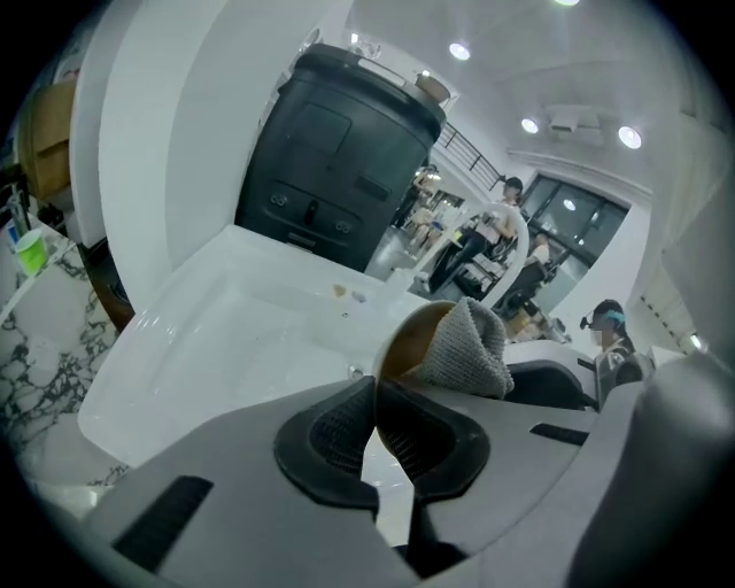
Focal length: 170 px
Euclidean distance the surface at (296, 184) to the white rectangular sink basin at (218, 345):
49 cm
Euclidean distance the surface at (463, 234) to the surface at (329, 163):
174 cm
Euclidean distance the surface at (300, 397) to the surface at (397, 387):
5 cm
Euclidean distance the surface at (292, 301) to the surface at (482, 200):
659 cm
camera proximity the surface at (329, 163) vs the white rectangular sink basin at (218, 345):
The white rectangular sink basin at (218, 345)
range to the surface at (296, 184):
47 cm
